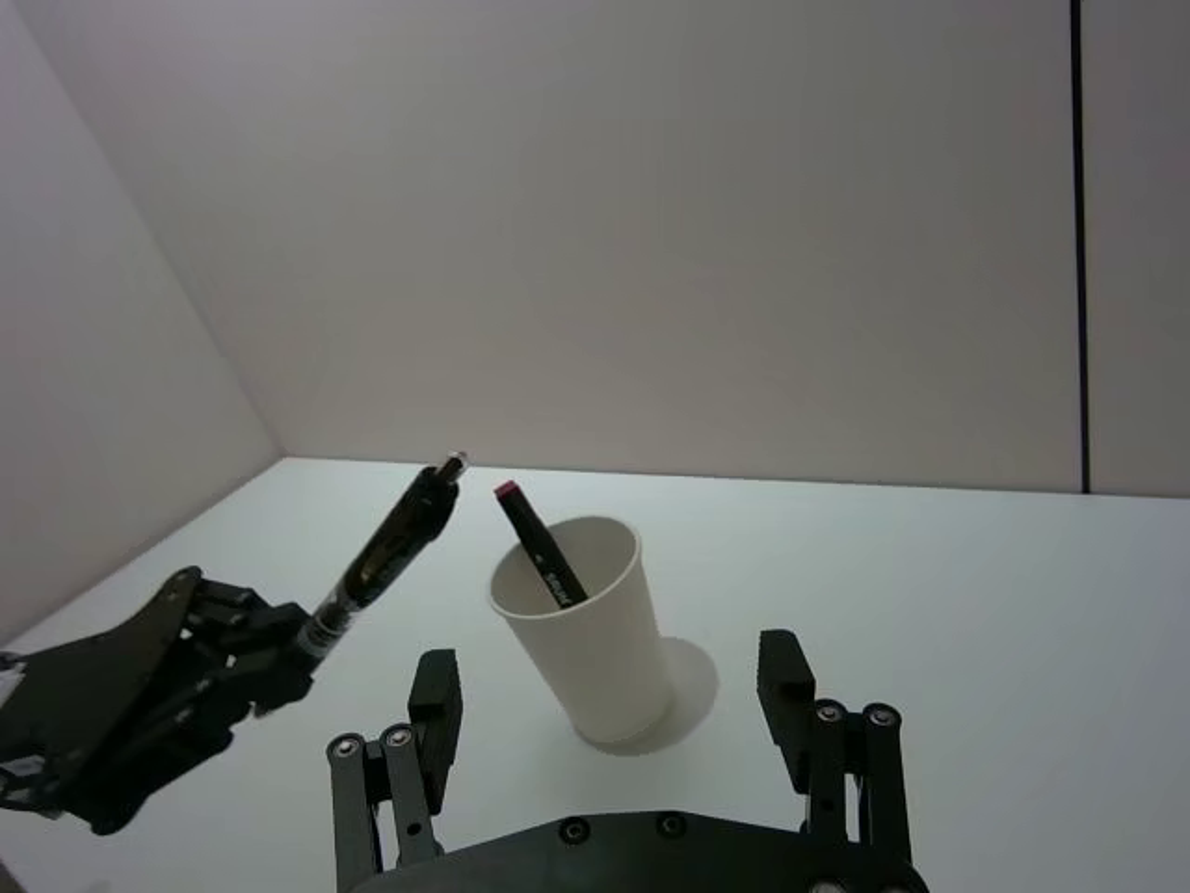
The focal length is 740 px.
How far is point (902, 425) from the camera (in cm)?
51.8
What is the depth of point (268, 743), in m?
0.53
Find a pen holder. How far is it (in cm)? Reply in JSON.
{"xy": [592, 650], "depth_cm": 37.6}
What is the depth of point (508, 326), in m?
0.67
